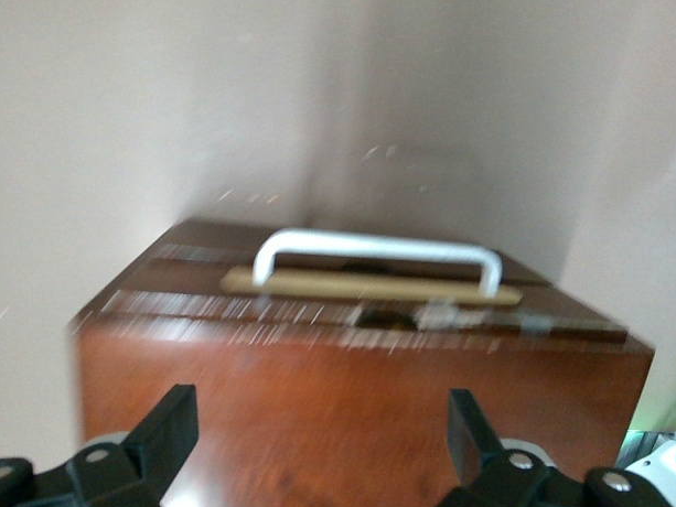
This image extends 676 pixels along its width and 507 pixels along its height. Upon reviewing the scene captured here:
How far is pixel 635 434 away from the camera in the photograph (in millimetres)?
562

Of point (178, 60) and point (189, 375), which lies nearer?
point (189, 375)

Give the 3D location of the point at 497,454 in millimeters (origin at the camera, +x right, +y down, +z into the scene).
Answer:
(42, 53, 111)

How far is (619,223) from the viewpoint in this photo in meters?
0.469

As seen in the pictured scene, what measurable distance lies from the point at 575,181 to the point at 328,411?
0.366m

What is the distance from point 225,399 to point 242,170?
0.768ft

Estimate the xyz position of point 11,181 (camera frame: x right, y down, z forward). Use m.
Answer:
(-0.297, -0.066, 0.384)

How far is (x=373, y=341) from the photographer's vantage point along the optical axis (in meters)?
0.239

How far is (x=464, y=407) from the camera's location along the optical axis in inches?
5.26

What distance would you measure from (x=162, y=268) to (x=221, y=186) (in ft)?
0.492

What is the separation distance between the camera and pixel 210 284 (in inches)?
10.38

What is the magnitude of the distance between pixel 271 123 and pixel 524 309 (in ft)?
0.882

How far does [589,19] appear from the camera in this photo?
0.405 m

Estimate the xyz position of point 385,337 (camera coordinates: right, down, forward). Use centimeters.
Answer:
(2.7, 4.8, 24.0)

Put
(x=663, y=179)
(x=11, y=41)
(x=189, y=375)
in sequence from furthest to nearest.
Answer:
(x=663, y=179) > (x=11, y=41) > (x=189, y=375)

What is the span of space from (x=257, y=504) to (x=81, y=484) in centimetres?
19.0

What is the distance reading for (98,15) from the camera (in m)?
0.357

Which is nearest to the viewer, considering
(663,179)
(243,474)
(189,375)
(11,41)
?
(189,375)

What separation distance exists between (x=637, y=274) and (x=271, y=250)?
1.471 ft

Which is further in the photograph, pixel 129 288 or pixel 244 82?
pixel 244 82

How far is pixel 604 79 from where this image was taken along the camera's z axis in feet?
1.386

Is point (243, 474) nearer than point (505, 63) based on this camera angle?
Yes

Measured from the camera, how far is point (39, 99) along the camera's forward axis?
36.9 cm
